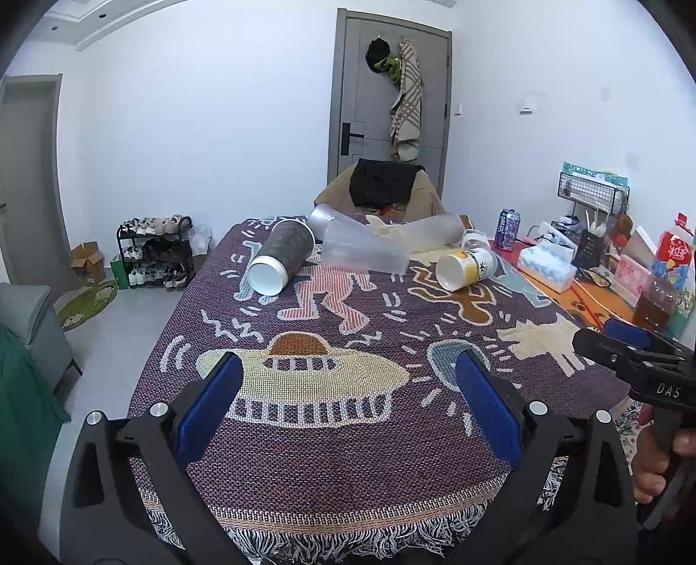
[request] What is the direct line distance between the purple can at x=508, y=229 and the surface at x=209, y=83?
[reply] approx 199.7cm
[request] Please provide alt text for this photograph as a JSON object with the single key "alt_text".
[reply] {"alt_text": "Cups lying on a table covered by a patterned, fringed cloth, with gripper jaws in the foreground."}
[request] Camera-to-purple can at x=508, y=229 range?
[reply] About 65.8cm.
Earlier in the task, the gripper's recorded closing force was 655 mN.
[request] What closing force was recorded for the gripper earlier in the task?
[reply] 655 mN
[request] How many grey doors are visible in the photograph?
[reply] Two grey doors
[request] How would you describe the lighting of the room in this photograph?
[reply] The room is brightly and fairly evenly lit.
